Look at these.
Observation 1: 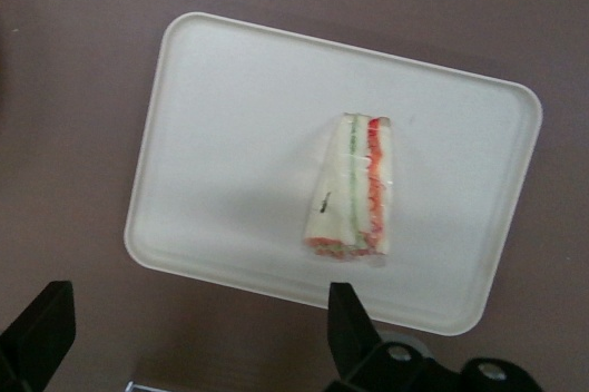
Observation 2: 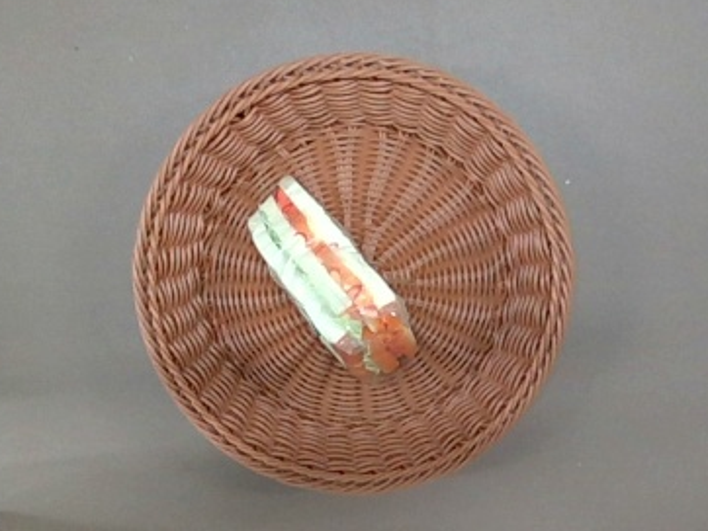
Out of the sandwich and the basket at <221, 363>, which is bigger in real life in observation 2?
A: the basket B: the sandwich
A: the basket
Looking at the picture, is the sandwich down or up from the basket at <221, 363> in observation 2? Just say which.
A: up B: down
A: up
